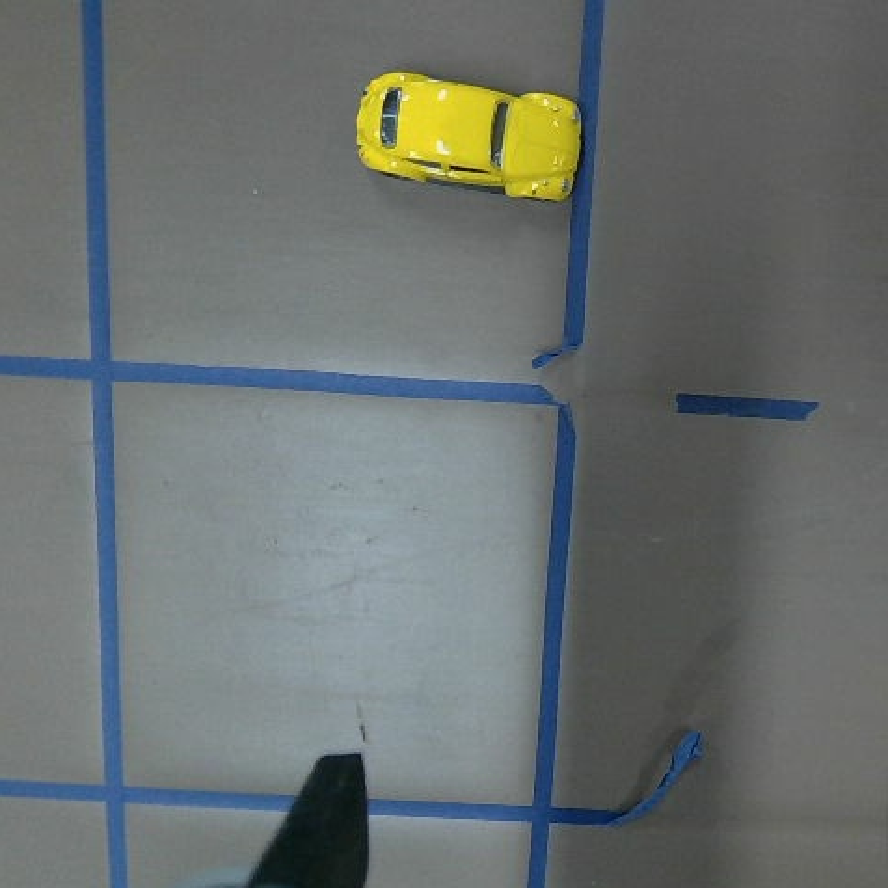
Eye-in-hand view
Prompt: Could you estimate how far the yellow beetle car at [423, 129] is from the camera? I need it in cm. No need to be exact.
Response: 40 cm.

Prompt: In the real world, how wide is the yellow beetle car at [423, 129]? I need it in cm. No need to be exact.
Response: 5 cm.

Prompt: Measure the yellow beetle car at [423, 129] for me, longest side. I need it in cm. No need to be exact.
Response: 10 cm.

